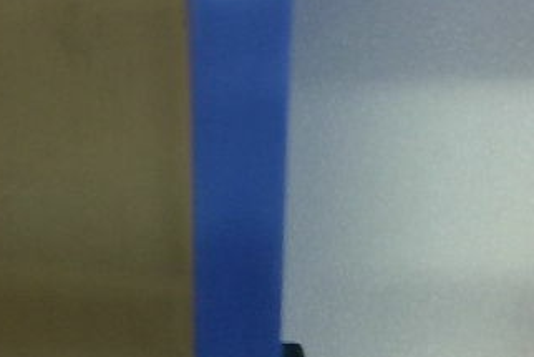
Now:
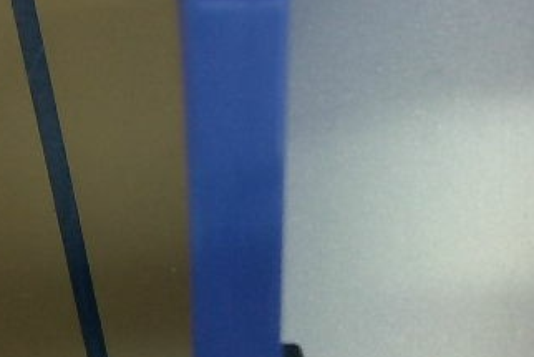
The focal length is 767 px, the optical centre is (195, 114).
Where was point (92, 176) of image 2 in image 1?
out of view
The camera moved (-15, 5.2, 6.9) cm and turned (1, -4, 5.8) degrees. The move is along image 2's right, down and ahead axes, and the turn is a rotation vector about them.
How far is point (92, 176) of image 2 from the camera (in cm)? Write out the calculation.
In image 1: out of view, so can't triangulate
Estimated depth ≈ 34.7 cm
